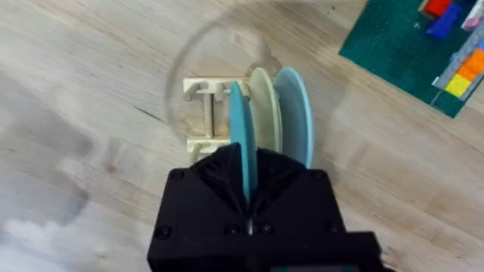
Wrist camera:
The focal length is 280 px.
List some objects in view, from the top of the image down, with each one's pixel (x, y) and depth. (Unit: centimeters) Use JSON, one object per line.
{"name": "blue toy brick", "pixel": [442, 28], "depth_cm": 27.0}
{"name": "green building baseplate", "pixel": [389, 39], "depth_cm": 29.1}
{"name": "orange toy brick", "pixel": [464, 71], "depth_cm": 23.7}
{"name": "yellow toy brick", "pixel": [458, 85], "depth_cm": 24.1}
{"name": "light blue plate", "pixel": [297, 125], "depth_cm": 21.7}

